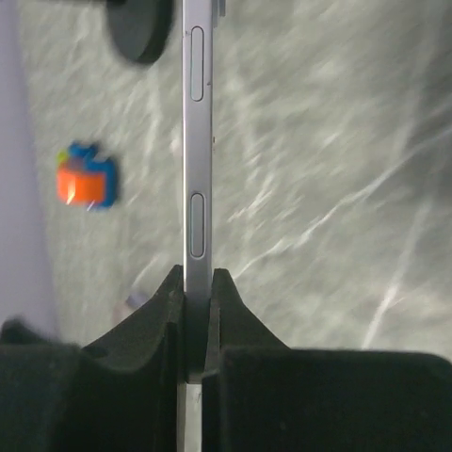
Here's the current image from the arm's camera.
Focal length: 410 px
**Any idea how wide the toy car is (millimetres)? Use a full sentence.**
The physical width of the toy car comes out to 64 mm.

